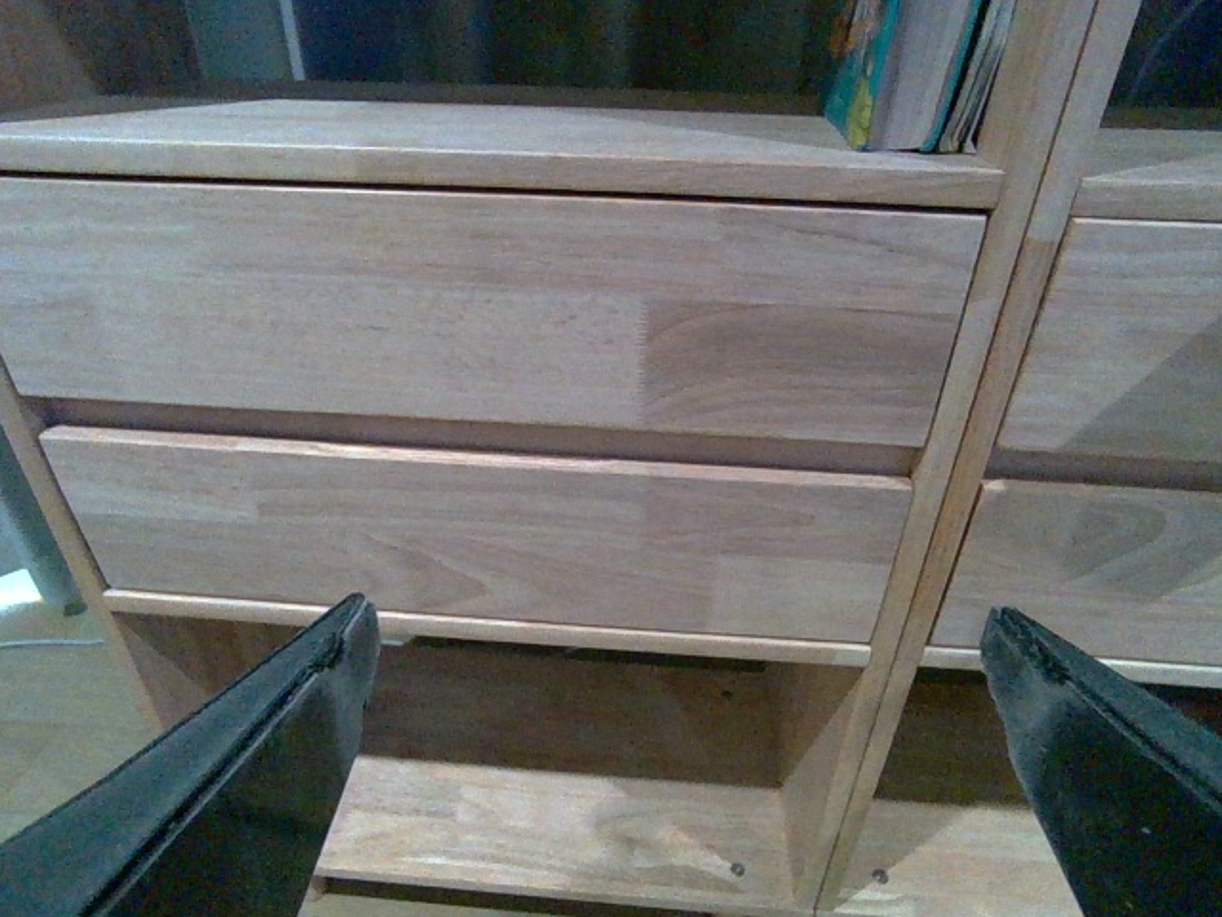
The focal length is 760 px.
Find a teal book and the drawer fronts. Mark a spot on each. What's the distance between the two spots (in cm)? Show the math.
Teal book: at (898, 79), depth: about 37.0 cm
Drawer fronts: at (476, 308), depth: about 40.4 cm
Difference in the image plane: about 23.7 cm
Depth difference = 40.4 - 37.0 = 3.4 cm
Distance = sqrt(difference in the image plane^2 + depth difference^2) = sqrt(23.7^2 + 3.4^2) = 23.9 cm
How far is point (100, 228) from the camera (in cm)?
39.7
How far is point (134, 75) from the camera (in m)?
0.556
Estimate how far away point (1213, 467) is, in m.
0.431
